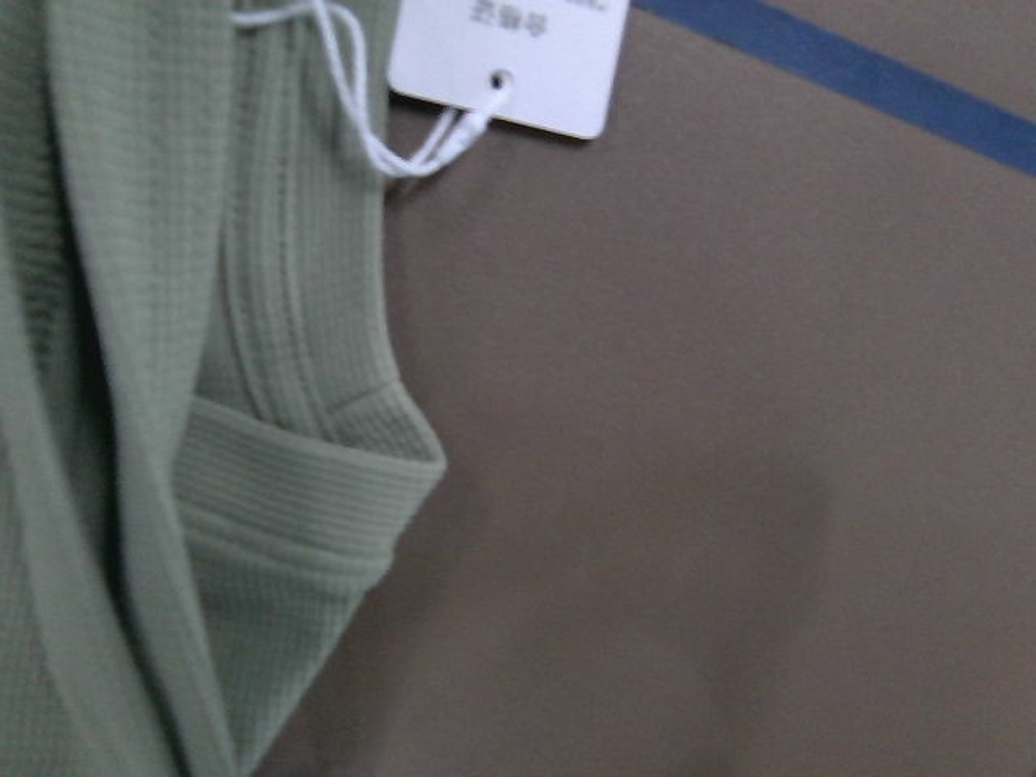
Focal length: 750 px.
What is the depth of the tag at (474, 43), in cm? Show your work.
Real span ≈ 4.1 cm
Edges: (395, 28), (616, 72)
Apparent span = √((616 - 395)² + (72 - 28)²) = 225 px
Depth = focal length × real span / apparent span = 750 × 4.1 / 225 = 13.7 cm
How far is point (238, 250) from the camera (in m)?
0.126
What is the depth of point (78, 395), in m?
0.118
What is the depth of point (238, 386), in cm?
13.0
